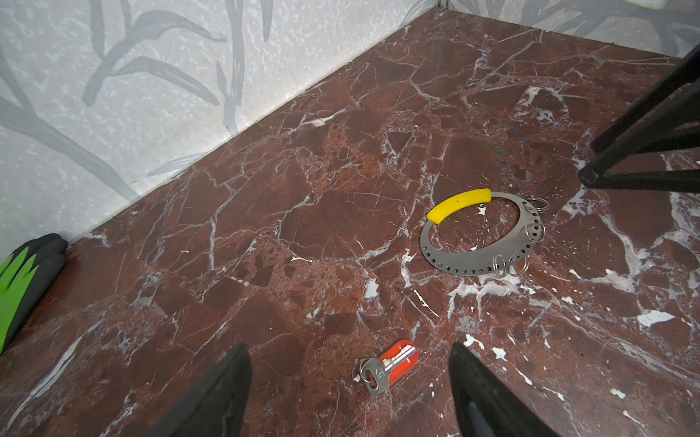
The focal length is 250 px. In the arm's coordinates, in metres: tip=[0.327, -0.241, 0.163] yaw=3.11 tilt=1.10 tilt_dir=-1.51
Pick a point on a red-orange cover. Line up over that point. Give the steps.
Red-orange cover: pixel (399, 371)
Going straight down, the gripper lands at: (376, 386)
Error right in the image ≈ 0.021 m
Error up in the image ≈ 0.011 m
Image right, in the arm's axes = (cos(yaw), sin(yaw)) = (cos(3.11), sin(3.11)) = (-1.000, 0.032)
Image up, in the arm's axes = (-sin(yaw), cos(yaw)) = (-0.032, -1.000)
Move = error right · image right + error up · image up = 0.021 · (-1.000, 0.032) + 0.011 · (-0.032, -1.000) = (-0.021, -0.010) m
New position = tip + move = (0.327, -0.241) + (-0.021, -0.010) = (0.306, -0.251) m
Distance to move = √((-0.021)² + (-0.010)²) = 0.023 m
Lined up before the move (within 0.02 m)? 0.023 ≥ 0.02, so no
